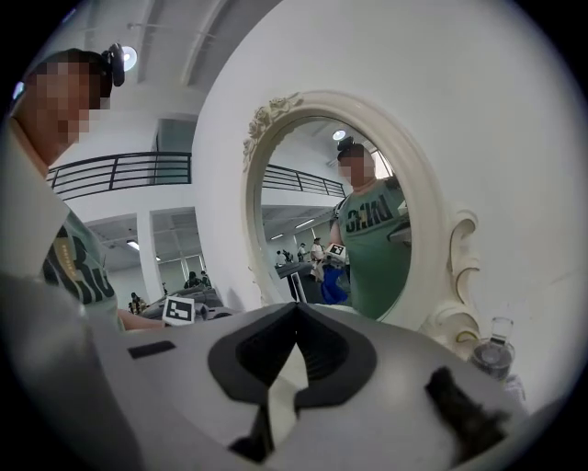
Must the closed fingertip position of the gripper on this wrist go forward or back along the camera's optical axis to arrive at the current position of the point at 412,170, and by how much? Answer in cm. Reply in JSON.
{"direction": "forward", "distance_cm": 3.2}

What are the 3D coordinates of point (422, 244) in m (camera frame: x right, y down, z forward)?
(0.163, 0.012, 0.144)

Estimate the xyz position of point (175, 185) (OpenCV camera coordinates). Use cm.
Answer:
(-210.8, -87.2, 191.4)

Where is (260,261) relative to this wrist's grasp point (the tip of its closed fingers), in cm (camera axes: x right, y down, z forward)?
(-12.3, 4.4, 38.6)

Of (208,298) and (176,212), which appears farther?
(176,212)

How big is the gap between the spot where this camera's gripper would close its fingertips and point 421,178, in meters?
0.207

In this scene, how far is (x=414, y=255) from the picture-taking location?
0.501 ft

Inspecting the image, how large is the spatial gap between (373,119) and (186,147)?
362.6cm

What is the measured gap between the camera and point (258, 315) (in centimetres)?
8.0

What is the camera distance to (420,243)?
0.478 feet

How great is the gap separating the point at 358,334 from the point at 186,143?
12.534 feet

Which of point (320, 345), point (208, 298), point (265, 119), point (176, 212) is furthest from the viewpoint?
point (176, 212)

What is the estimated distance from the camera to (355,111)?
0.168 m

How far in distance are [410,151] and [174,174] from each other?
332.7cm

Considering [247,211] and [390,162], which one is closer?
[390,162]

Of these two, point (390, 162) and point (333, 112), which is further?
point (333, 112)

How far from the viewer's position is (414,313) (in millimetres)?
156

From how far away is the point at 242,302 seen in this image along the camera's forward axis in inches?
31.68

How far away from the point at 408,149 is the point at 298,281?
3.421 ft

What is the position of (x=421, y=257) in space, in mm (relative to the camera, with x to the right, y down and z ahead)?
(165, 29, 146)

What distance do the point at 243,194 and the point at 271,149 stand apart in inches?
7.24

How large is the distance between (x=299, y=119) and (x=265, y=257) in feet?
1.453

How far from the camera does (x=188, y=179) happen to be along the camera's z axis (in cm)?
218.6

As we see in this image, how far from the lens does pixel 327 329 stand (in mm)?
68

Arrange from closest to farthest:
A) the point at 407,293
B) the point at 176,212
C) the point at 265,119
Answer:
the point at 407,293
the point at 265,119
the point at 176,212

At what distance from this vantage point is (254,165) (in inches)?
16.73

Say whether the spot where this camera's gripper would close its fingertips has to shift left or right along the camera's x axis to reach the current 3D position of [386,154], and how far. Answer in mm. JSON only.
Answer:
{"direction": "right", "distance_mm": 131}
